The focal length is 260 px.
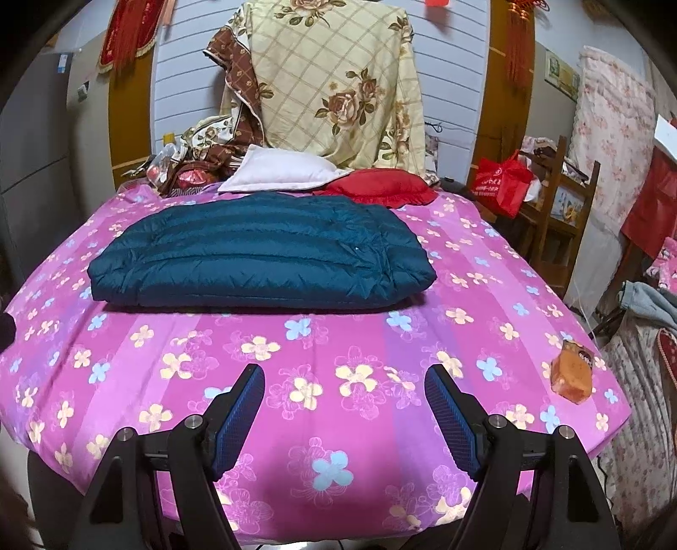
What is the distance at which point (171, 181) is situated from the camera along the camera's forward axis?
83.3cm

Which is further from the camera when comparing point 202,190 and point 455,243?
point 202,190

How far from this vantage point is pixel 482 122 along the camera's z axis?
40.11 inches

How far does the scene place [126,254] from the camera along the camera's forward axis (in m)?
0.307

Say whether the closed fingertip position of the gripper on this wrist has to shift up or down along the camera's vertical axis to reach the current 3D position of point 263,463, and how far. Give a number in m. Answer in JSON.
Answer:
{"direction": "down", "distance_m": 0.110}

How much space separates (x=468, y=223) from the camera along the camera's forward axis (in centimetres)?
71.9

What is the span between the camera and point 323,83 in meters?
0.822

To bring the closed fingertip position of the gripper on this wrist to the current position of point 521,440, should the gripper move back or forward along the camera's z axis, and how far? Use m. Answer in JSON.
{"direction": "back", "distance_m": 0.070}

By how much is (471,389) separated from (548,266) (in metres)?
1.202

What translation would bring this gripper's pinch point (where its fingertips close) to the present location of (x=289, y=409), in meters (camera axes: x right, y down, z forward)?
(-0.052, 0.073, 0.113)

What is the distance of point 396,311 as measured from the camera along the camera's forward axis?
0.376 m

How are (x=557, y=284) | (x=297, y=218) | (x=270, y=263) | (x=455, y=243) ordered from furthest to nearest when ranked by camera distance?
(x=557, y=284) > (x=455, y=243) > (x=297, y=218) > (x=270, y=263)

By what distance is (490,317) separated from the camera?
1.258ft

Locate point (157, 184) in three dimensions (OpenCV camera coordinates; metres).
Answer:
(-0.786, -0.498, 0.838)

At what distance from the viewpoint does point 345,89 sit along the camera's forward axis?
0.829 metres

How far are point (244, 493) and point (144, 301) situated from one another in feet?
0.953

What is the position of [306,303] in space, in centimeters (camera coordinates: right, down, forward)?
(-4.4, 0.5, 34.0)

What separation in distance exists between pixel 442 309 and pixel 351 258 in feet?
0.535

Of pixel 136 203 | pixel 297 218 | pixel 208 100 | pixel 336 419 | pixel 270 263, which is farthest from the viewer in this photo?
pixel 208 100

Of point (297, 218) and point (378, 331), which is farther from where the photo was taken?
point (297, 218)

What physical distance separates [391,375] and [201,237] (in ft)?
1.054

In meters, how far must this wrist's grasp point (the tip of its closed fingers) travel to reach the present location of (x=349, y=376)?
0.160

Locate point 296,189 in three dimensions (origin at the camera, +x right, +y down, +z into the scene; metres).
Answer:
(-0.141, -0.352, 0.771)

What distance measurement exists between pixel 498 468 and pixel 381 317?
312 mm

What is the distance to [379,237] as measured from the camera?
398mm

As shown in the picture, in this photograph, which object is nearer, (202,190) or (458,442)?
(458,442)

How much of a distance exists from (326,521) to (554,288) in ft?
5.003
